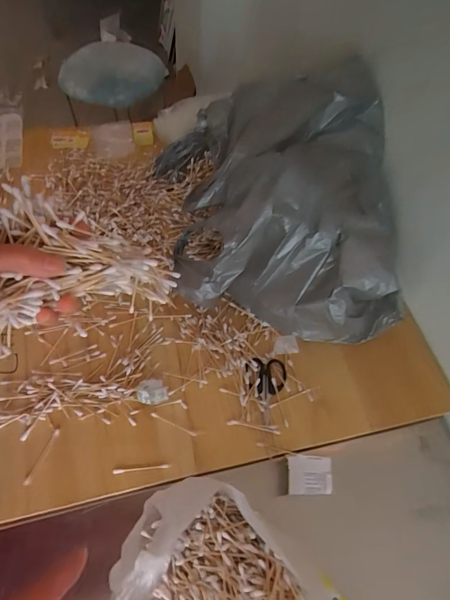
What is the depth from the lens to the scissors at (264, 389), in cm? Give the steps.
Opposite edges: (271, 358), (267, 426)
True size across the view ≈ 10.1 cm
Size in the image = √((271 − 267)² + (426 − 358)²) = 68 px
Focal length ≈ 360 px
Distance = focal length × true size ÷ size in the image = 360 × 10.1 ÷ 68 = 53.5 cm
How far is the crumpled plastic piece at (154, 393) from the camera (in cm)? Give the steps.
Opposite edges: (136, 392), (168, 392)
True size across the view ≈ 4.7 cm
Size in the image = 168 − 136 = 32 px
Distance = focal length × true size ÷ size in the image = 360 × 4.7 ÷ 32 = 52.9 cm
